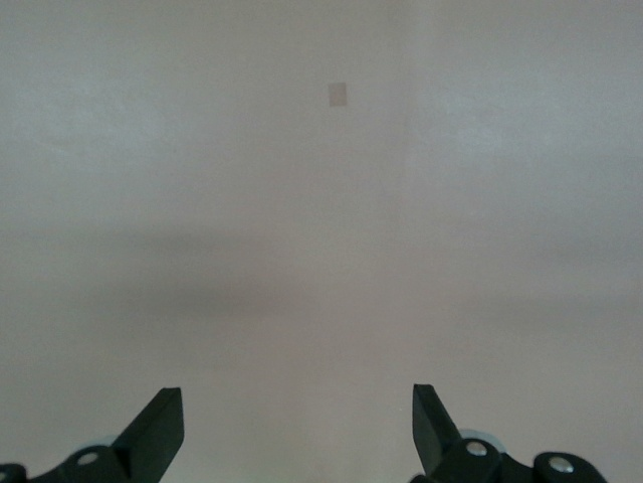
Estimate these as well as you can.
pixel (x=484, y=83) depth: 49 cm
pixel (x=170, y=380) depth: 59 cm
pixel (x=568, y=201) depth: 52 cm
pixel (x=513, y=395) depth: 59 cm
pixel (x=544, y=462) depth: 10 cm
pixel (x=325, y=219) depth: 54 cm
